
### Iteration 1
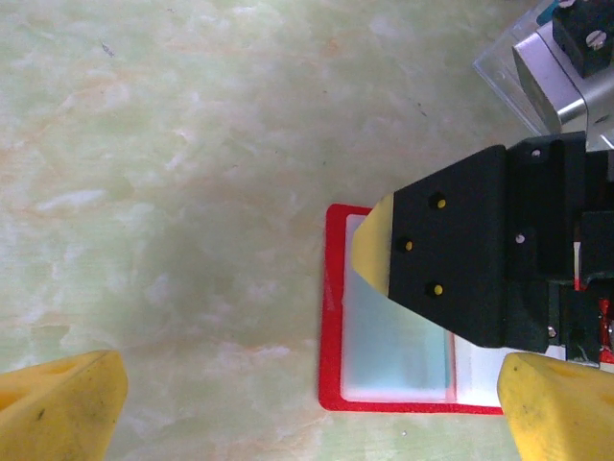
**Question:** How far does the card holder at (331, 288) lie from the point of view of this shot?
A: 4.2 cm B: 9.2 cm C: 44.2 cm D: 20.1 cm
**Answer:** D

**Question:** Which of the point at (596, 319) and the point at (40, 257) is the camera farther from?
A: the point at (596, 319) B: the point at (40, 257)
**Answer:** B

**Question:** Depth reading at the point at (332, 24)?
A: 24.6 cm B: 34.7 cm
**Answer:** A

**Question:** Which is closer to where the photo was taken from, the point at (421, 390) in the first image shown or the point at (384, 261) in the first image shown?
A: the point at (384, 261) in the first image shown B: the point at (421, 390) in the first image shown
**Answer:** A


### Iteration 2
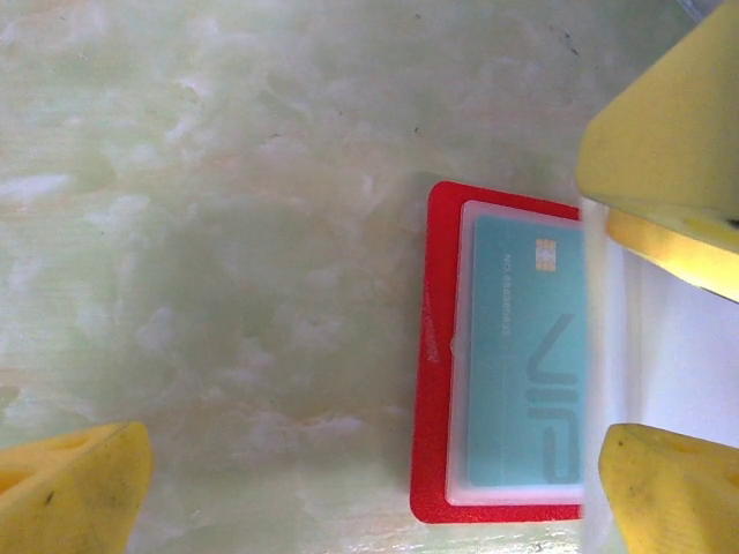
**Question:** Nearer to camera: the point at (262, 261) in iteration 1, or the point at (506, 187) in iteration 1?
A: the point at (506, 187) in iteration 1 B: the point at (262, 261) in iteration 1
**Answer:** A

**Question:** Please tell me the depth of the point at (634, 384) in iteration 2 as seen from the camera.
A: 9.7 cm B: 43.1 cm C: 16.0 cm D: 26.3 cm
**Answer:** C

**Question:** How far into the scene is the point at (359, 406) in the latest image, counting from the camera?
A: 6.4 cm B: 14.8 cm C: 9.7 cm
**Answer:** B

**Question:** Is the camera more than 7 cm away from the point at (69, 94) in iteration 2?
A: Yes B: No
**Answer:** A

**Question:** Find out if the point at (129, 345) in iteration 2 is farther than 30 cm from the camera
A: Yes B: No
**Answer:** B

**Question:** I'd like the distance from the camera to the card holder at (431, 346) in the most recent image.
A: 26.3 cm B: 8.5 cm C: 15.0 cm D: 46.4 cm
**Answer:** C

